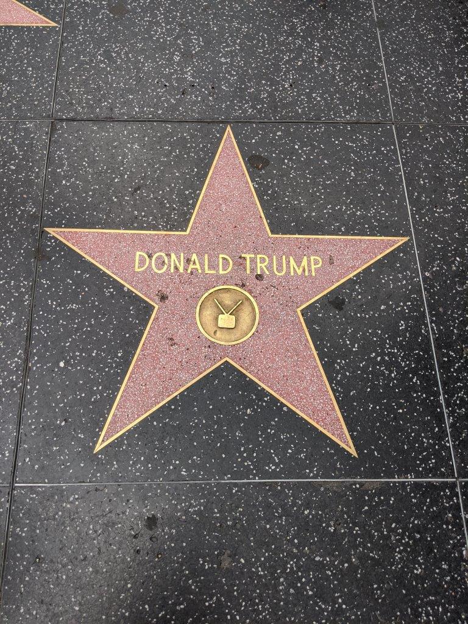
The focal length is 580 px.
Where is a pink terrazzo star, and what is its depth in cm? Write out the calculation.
Position in the image: (184, 290)
Opposite edges: (47, 230), (394, 248)
Apparent size = √((394 − 47)² + (248 − 230)²) = 347 px
Actual size ≈ 81.8 cm
Depth = focal length × actual size / apparent size = 580 × 81.8 / 347 = 136.7 cm
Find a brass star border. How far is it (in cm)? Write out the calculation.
Position in the image: (237, 361)
Opposite edges: (45, 228), (354, 448)
Apparent size = √((354 − 45)² + (448 − 228)²) = 379 px
Actual size ≈ 90.9 cm
Depth = focal length × actual size / apparent size = 580 × 90.9 / 379 = 139.1 cm
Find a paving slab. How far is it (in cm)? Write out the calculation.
Position in the image: (230, 400)
Opposite edges: (39, 290), (426, 337)
Apparent size = √((426 − 39)² + (337 − 290)²) = 390 px
Actual size ≈ 91.0 cm
Depth = focal length × actual size / apparent size = 580 × 91.0 / 390 = 135.3 cm
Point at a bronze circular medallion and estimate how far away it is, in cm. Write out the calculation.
Position in the image: (227, 315)
Opposite edges: (197, 309), (258, 320)
Apparent size = √((258 − 197)² + (320 − 309)²) = 62 px
Actual size ≈ 14.5 cm
Depth = focal length × actual size / apparent size = 580 × 14.5 / 62 = 135.6 cm
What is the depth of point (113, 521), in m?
1.252
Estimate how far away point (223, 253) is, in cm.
139.5
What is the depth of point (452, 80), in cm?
156.6
